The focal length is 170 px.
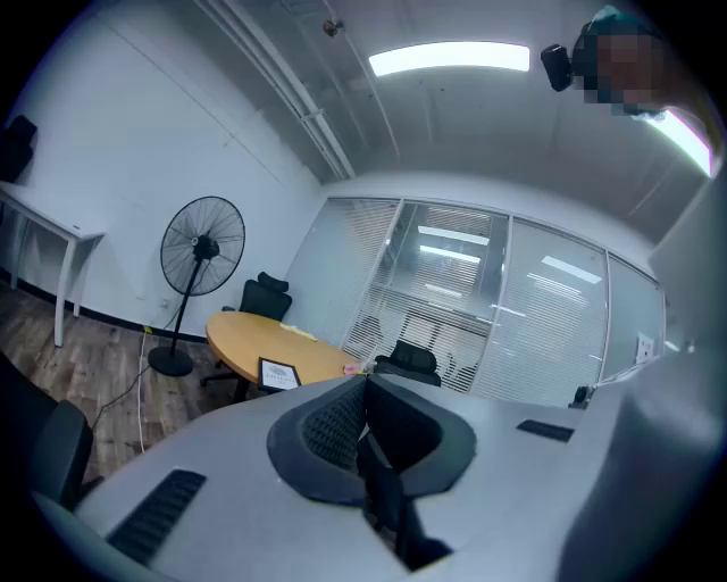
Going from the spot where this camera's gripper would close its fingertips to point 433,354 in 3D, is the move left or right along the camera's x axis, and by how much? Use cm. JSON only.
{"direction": "right", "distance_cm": 48.2}

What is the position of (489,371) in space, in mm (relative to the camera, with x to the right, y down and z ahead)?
(891, 579, 1002)

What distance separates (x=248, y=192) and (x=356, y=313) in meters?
1.77

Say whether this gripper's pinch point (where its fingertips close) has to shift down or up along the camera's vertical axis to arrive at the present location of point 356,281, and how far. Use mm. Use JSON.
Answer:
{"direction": "up", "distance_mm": 142}

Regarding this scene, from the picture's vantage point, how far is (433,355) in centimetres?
112.2

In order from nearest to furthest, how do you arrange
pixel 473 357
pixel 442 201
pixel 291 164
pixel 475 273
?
pixel 473 357
pixel 475 273
pixel 442 201
pixel 291 164

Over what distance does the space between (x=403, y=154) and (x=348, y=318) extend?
232.6cm

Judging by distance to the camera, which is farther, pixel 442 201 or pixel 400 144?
pixel 400 144

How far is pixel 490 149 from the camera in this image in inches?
59.86

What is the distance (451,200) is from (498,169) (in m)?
0.80

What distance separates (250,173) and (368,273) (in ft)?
5.74

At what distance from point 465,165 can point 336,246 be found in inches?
71.51

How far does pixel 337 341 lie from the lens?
4.965 ft

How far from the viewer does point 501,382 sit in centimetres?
93.9

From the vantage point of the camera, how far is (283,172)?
1.81 meters

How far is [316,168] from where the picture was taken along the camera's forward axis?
2220 millimetres

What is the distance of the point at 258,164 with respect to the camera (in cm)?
151.8

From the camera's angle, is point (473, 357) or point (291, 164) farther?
point (291, 164)

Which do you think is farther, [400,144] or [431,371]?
[400,144]

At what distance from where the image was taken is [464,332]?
46.64 inches

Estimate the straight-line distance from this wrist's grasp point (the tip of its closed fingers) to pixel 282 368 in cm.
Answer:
63.6

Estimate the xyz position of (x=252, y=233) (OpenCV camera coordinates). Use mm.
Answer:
(-1266, -646, 1690)

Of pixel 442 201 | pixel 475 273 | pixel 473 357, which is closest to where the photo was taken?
pixel 473 357

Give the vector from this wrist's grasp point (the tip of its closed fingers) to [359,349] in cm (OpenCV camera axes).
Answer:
(-5.2, 46.4, 134.1)

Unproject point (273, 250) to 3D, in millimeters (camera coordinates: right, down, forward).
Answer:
(-1119, -489, 1926)

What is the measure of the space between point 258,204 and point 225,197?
0.38 metres

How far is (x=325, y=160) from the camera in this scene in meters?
2.31
